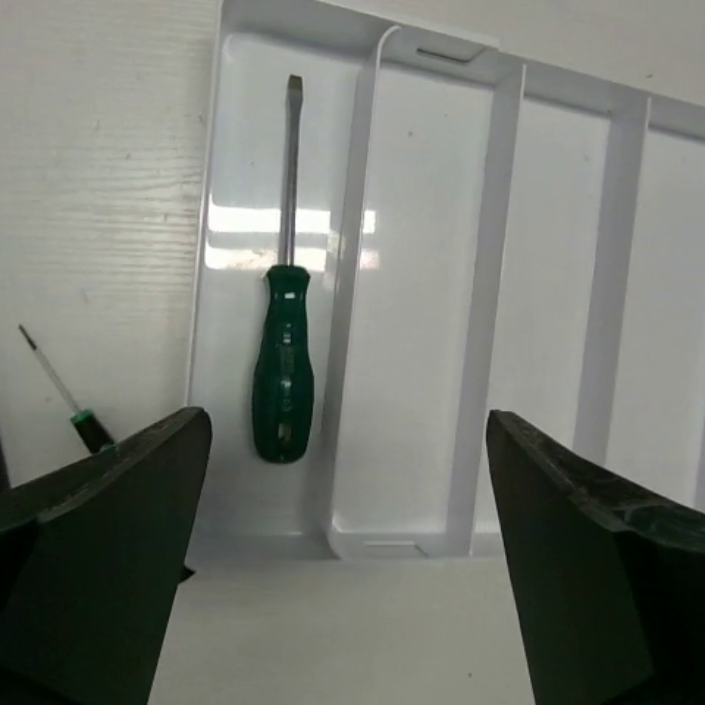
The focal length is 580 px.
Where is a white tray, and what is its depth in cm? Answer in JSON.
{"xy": [516, 246], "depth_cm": 33.8}
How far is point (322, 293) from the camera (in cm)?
30.7
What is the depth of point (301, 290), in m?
0.284
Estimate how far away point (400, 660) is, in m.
0.340
